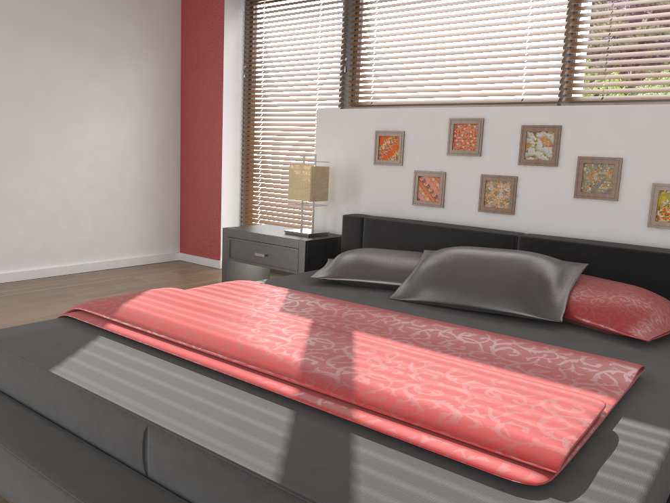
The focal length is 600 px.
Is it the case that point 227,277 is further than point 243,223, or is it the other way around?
point 243,223

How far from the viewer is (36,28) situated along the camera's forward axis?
3870 millimetres

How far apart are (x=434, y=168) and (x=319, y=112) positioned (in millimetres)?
914

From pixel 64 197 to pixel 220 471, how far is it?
3506 millimetres

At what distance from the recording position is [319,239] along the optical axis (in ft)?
11.6

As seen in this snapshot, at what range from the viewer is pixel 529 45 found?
333 centimetres

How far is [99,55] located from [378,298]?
2.93 metres

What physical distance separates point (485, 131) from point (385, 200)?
2.40 ft

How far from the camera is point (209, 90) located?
4.60 m

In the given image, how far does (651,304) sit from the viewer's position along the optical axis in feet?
7.15

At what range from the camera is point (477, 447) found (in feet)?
4.00

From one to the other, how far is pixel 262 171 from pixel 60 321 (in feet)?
8.88

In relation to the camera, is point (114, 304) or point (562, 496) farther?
point (114, 304)

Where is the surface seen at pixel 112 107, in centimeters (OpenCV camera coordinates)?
(-161, -104, 435)

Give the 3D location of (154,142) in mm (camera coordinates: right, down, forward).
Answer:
(-1402, -847, 4674)

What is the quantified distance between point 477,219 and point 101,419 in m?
2.33

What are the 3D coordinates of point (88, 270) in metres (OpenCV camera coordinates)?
(-1.78, 0.14, 4.35)

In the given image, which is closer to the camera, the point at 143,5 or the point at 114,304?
the point at 114,304

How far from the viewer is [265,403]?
144cm

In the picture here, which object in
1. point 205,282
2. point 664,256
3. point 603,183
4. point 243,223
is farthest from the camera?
point 243,223

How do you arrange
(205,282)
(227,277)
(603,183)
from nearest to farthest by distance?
(603,183), (227,277), (205,282)

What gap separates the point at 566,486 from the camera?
1124 mm

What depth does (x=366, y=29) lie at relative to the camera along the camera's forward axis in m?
3.96
